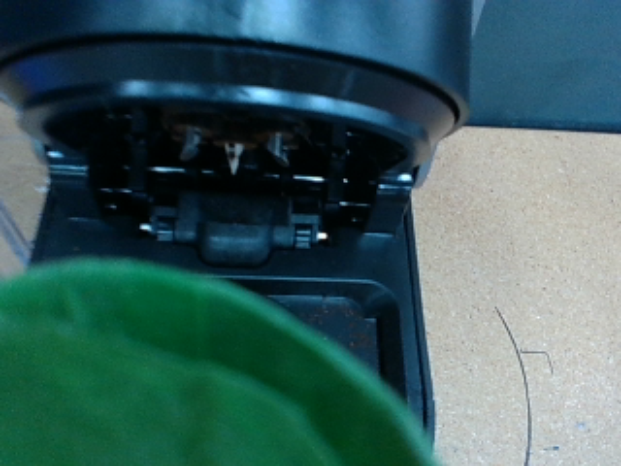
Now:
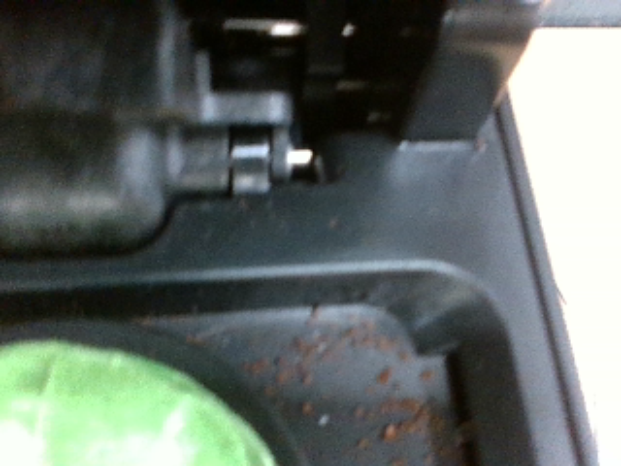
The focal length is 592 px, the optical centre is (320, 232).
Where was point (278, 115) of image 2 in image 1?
[315, 221]
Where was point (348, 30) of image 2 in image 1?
[345, 180]
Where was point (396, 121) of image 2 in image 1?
[363, 223]
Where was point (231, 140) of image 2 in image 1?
[296, 228]
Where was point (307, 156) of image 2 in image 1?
[325, 235]
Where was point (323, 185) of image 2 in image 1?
[331, 247]
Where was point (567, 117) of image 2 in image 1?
[526, 198]
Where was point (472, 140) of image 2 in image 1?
[393, 234]
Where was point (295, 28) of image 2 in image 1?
[322, 179]
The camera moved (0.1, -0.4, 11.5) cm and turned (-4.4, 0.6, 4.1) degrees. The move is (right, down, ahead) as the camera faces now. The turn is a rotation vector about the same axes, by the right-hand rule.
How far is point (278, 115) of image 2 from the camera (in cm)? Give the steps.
Same point in image 1: (315, 221)
Lens distortion: small
Corrected for the turn = (315, 221) rotated by (4.4, -0.6, -4.1) degrees = (306, 176)
Parallax in y = 176 - 115 = 61 px
Pixels from centre = 176 - 232 = -56 px
Depth = (focal length × move down - pixels from centre × move ahead) / parallax = (592 × (-0.4) - (-56) × 11.5) / 61 = (-236.8 - (-644)) / 61 = 407.2 / 61 = 6.7 cm
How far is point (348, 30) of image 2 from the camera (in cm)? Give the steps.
Same point in image 1: (345, 180)
Lens distortion: small
Corrected for the turn = (345, 180) rotated by (4.4, -0.6, -4.1) degrees = (334, 132)
Parallax in y = 132 - 30 = 102 px
Pixels from centre = 132 - 232 = -100 px
Depth = (focal length × move down - pixels from centre × move ahead) / parallax = (592 × (-0.4) - (-100) × 11.5) / 102 = (-236.8 - (-1150)) / 102 = 913.2 / 102 = 9.0 cm
